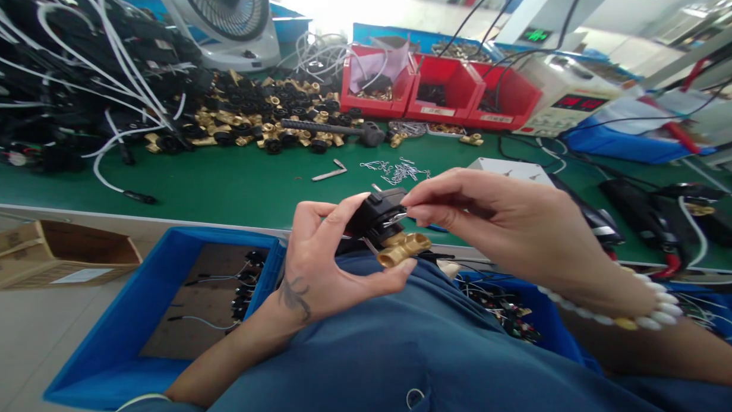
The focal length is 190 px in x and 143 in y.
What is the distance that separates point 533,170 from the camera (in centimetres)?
35.5

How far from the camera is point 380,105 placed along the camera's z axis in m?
0.459

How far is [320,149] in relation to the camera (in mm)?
375

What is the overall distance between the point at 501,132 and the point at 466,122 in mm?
123

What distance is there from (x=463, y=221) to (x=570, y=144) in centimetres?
69.5

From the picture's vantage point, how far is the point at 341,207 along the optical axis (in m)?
0.139

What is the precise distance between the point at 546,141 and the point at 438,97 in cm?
34.2

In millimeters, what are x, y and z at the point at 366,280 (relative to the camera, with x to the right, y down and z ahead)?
(-1, 71, 132)

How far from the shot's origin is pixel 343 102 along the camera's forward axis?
44.6 centimetres

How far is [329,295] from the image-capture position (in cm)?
12.6

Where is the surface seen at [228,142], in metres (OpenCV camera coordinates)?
(-0.278, -0.171, 0.358)

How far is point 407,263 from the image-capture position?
139 mm

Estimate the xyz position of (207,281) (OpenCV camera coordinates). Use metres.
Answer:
(-0.722, 0.458, 0.775)

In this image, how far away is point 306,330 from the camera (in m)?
0.197

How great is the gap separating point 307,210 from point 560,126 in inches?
28.92

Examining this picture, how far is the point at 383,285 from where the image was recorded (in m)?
0.130
